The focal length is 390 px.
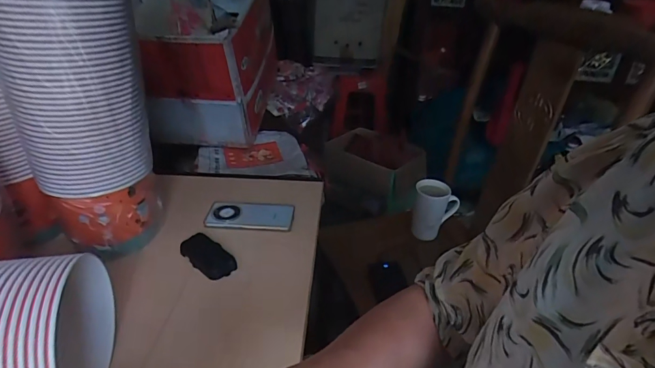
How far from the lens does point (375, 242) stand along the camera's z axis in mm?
1036

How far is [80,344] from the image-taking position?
455 mm

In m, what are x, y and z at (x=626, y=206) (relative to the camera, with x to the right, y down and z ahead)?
(0.181, 0.013, 0.239)

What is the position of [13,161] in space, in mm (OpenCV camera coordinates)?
(-463, -33, 582)

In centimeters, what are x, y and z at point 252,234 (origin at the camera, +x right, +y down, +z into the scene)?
(-14.0, 9.3, 73.0)

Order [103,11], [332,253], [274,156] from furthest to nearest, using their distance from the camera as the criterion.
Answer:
[274,156], [332,253], [103,11]

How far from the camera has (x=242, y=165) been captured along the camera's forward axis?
1300mm

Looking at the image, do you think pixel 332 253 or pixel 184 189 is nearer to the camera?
pixel 184 189

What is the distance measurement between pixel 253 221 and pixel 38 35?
1.394 ft

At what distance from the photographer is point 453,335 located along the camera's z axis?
0.37m

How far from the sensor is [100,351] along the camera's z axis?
1.530 feet

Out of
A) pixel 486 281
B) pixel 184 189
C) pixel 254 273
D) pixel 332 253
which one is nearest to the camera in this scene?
pixel 486 281

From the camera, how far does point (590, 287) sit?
0.24 metres

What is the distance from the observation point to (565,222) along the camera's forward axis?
25.9cm

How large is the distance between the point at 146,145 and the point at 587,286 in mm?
604

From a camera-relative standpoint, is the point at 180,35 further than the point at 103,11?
Yes

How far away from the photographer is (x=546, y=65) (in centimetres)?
84.1

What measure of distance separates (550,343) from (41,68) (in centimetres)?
61.4

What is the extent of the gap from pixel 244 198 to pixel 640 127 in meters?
0.67

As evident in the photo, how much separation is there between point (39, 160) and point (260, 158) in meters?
0.79

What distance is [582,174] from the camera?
278 mm

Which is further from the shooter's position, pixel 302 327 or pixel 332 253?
pixel 332 253

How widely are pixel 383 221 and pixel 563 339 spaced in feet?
2.85
